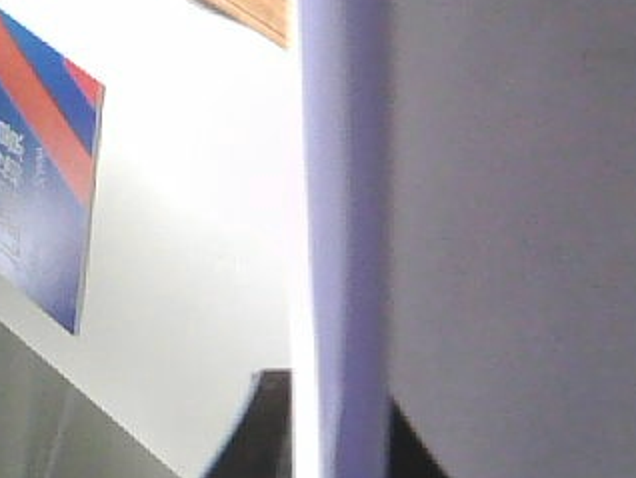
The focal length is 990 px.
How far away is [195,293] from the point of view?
57.58 inches

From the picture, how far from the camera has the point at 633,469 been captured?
28.1 centimetres

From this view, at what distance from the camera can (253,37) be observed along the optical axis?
118.4 centimetres

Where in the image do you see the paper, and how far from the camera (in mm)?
[635,145], 243 mm

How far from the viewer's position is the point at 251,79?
1.207 meters

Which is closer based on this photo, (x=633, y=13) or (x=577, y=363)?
(x=633, y=13)

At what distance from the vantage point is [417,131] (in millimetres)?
258

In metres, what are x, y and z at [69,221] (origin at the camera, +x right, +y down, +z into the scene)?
(-0.392, -0.029, 1.565)

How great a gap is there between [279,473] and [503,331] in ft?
0.585

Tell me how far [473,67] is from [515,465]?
104 mm

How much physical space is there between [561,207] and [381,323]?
0.546 ft

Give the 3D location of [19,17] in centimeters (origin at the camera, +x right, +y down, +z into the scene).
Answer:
(-42.8, -31.9, 141.1)

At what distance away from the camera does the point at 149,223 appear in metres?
1.449

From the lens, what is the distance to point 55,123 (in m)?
1.470

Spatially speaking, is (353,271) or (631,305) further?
(631,305)

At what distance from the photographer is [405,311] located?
0.872 feet

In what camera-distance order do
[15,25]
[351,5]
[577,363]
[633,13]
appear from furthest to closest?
[15,25], [577,363], [633,13], [351,5]

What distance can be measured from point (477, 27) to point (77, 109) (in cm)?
125.4
